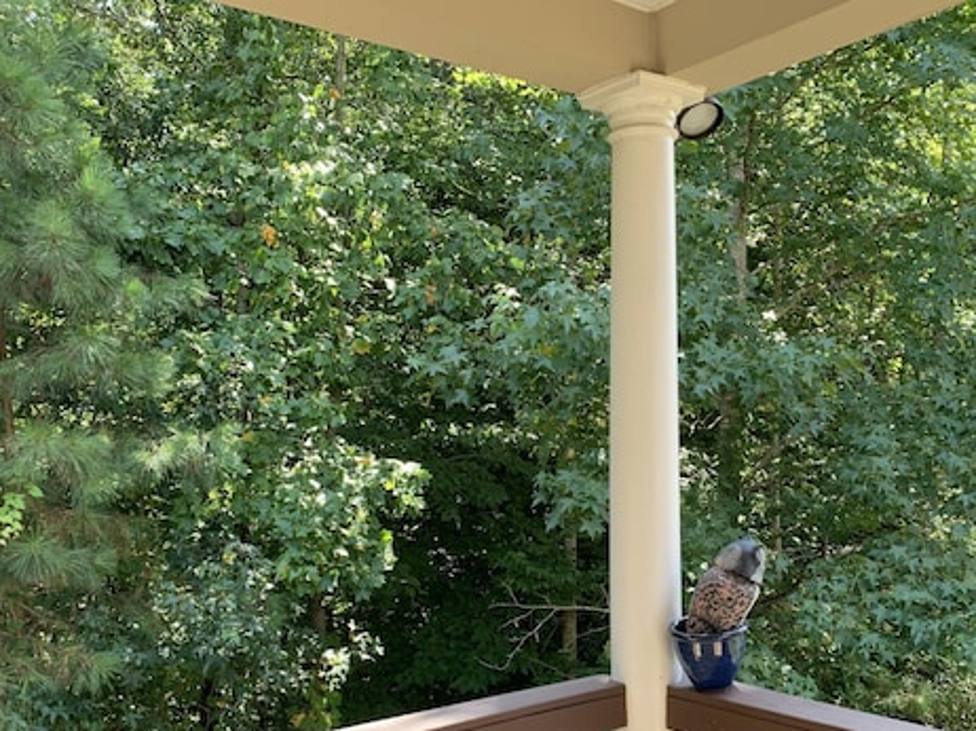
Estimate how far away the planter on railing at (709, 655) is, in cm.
218.2
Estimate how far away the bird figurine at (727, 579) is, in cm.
210.7
